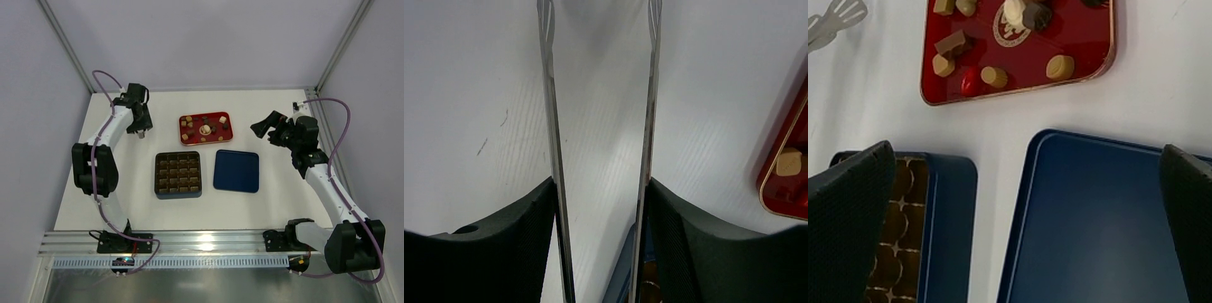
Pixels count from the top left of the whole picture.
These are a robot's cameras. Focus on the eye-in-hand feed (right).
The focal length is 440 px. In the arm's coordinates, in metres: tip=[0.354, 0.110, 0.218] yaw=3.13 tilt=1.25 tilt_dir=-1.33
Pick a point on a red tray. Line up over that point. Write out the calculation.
Red tray: pixel (1071, 29)
Where the gripper would land: (1208, 194)
Gap right in the picture: about -0.103 m
Gap up in the picture: about 0.153 m
Picture right, in the arm's axes = (cos(yaw), sin(yaw)) = (cos(3.13), sin(3.13)) = (-1.000, 0.012)
Picture up, in the arm's axes = (-sin(yaw), cos(yaw)) = (-0.012, -1.000)
Move = gap right * picture right + gap up * picture up = -0.103 * (-1.000, 0.012) + 0.153 * (-0.012, -1.000) = (0.101, -0.154) m
Goal = tip + move = (0.354, 0.110) + (0.101, -0.154) = (0.455, -0.044) m
Distance to move = sqrt(0.101^2 + (-0.154)^2) = 0.184 m
Lined up before moving (within 0.02 m)? 0.184 >= 0.02, so no
